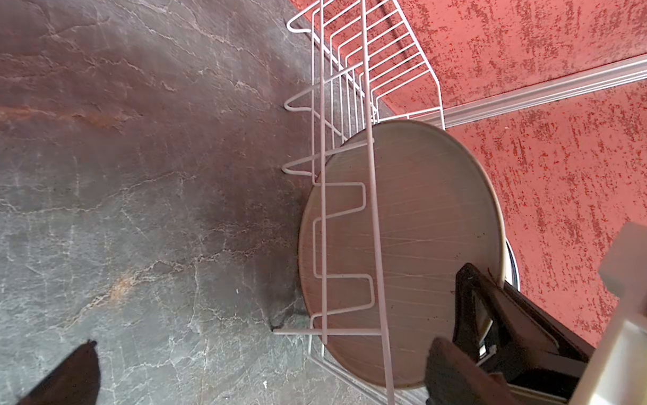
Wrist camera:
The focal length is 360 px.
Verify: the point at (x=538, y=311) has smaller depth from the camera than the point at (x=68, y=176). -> No.
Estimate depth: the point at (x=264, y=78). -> 381 mm.
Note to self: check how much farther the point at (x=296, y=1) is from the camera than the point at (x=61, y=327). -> 300 mm.
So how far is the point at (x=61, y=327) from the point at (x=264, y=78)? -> 288 mm.
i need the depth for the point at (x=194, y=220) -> 269 mm.
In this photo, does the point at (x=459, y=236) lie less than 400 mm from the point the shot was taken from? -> Yes.
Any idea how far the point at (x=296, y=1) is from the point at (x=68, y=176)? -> 402 mm.
